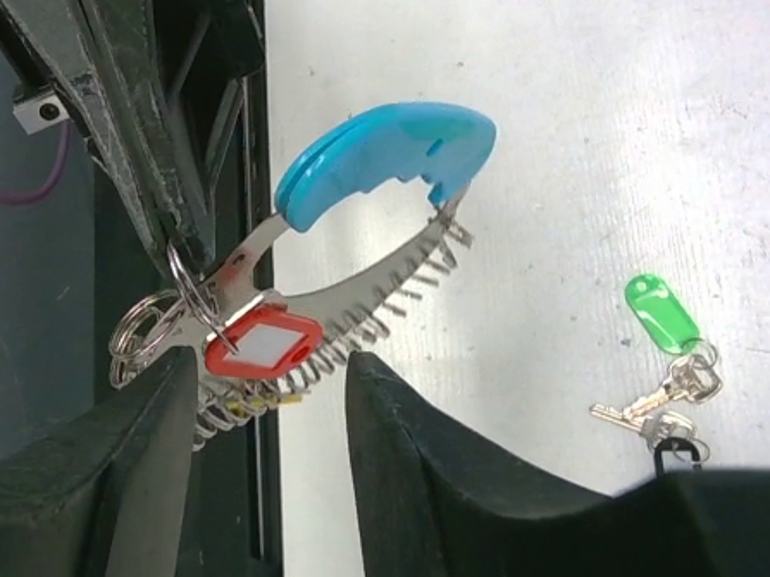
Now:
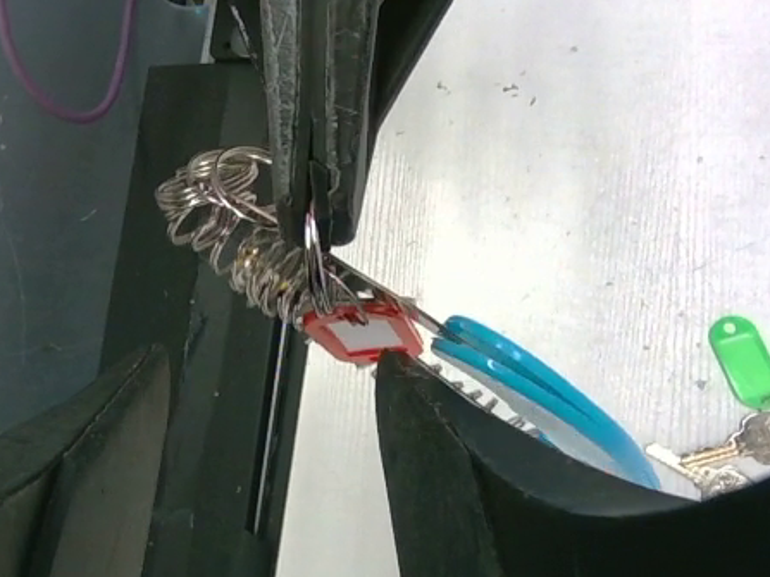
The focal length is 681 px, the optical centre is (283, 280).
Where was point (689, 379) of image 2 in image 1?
[616, 339]
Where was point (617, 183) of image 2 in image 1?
[520, 175]
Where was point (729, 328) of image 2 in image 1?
[641, 286]
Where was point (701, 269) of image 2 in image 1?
[607, 238]
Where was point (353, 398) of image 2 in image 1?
[325, 415]
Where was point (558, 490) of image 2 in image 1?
on the gripper
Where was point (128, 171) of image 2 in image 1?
[91, 247]
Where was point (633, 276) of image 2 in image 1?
[549, 256]
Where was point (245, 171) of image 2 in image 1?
moved
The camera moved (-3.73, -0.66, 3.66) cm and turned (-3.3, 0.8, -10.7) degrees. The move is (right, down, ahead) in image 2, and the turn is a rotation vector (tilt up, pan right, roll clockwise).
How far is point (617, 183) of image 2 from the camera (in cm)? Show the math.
Same point in image 1: (520, 175)
Lens distortion: small
With the camera's turn undone = (520, 175) rotated by (3.3, -0.8, 10.7) degrees = (530, 181)
Disparity in x = 530 - 617 = -87 px
Pixels from centre = 530 - 283 = 247 px
Depth = (focal length * move right - pixels from centre * move ahead) / disparity = (681 * (-3.73) - 247 * 3.66) / (-87) = (-2540.13 - 904.02) / (-87) = -3444.15 / (-87) = 39.6 cm
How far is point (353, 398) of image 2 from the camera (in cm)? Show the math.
Same point in image 1: (325, 415)
Lens distortion: small
With the camera's turn undone = (325, 415) rotated by (3.3, -0.8, 10.7) degrees = (293, 379)
Disparity in x = 293 - 353 = -60 px
Pixels from centre = 293 - 283 = 10 px
Depth = (focal length * move right - pixels from centre * move ahead) / disparity = (681 * (-3.73) - 10 * 3.66) / (-60) = (-2540.13 - 36.6) / (-60) = -2576.73 / (-60) = 42.9 cm
